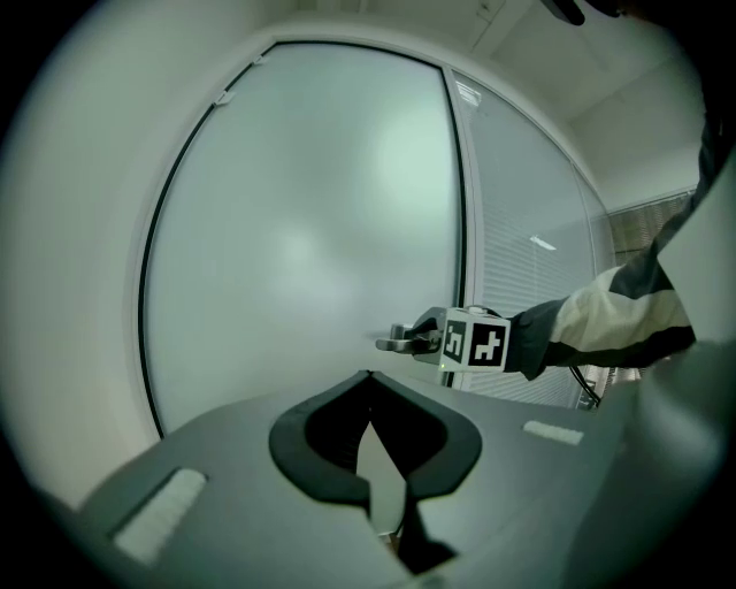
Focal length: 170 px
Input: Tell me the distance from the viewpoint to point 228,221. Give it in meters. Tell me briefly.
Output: The camera is separated from point 228,221 by 0.322m.
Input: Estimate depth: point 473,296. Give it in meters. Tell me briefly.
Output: From the lens, point 473,296 is about 0.404m away.
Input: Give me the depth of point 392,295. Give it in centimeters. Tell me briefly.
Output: The distance from the camera to point 392,295 is 39.6cm.
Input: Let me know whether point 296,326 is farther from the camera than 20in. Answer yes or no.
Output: no
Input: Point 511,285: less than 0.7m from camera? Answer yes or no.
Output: yes
